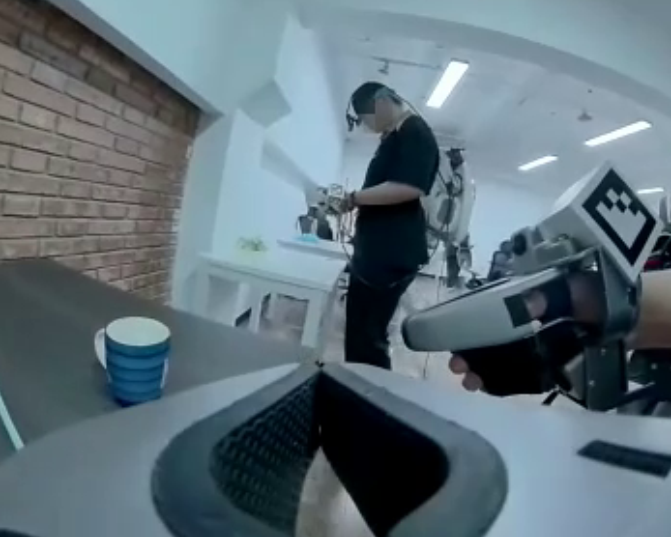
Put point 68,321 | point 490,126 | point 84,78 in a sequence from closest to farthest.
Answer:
point 68,321 < point 84,78 < point 490,126

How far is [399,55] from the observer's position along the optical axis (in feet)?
9.319

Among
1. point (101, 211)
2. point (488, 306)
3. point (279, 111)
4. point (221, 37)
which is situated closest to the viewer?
point (488, 306)

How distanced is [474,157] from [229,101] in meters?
4.626

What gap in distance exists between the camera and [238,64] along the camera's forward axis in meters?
1.166

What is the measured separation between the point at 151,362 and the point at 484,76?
4.109 m

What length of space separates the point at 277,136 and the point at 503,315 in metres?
2.159

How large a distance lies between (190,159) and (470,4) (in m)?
1.715

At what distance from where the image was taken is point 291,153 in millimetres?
2451

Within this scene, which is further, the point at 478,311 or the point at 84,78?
the point at 84,78

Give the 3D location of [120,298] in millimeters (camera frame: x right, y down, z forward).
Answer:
(-480, 82, 570)

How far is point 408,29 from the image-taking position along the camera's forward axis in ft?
4.140

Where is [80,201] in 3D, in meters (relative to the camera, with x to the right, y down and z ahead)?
(-0.808, -0.184, 0.720)

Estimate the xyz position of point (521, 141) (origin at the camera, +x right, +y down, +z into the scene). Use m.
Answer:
(3.087, -1.978, 4.061)

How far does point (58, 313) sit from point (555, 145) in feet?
18.821

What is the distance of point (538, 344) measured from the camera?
19.1 centimetres

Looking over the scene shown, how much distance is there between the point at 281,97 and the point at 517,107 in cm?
365.5

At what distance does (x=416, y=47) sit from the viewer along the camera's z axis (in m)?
2.666

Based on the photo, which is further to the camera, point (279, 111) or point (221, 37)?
point (279, 111)

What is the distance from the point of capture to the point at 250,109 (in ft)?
4.369

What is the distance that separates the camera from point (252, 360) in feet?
1.628

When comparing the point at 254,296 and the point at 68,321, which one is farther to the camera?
the point at 254,296

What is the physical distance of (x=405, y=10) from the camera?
1.139m
